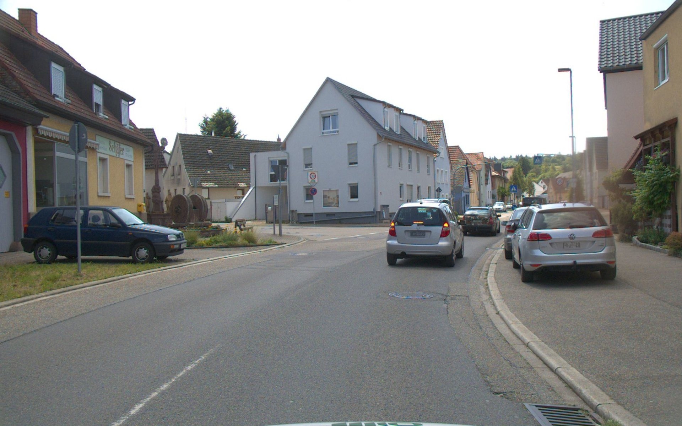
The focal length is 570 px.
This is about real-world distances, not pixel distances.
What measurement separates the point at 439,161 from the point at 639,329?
185 feet

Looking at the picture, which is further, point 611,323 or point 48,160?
point 48,160

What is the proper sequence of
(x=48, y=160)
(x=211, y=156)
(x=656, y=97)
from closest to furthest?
(x=656, y=97) → (x=48, y=160) → (x=211, y=156)

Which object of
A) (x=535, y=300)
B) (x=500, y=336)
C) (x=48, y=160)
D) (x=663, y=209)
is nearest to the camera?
(x=500, y=336)

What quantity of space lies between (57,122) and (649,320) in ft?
69.9

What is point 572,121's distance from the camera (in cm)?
3070

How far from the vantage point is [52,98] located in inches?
865

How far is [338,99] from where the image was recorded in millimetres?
46274

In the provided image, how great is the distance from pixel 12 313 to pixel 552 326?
7337mm

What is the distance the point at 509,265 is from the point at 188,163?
55.1 metres

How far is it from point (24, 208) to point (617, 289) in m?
18.1

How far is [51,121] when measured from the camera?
2128 cm

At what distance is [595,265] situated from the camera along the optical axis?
33.9 ft

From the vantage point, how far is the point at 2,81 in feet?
64.1

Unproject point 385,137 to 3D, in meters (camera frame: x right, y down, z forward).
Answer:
(3.00, -5.35, 44.44)

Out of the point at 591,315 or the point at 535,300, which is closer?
the point at 591,315

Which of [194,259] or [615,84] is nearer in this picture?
[194,259]

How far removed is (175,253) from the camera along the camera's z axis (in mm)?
14963

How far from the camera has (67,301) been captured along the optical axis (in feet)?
29.7

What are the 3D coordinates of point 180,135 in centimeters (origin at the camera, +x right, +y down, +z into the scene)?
(-1917, -815, 6639)

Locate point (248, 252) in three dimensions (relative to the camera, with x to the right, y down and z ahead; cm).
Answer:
(-314, 131, 1835)

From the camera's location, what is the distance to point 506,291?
10.3m

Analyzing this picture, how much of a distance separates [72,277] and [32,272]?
1689 mm
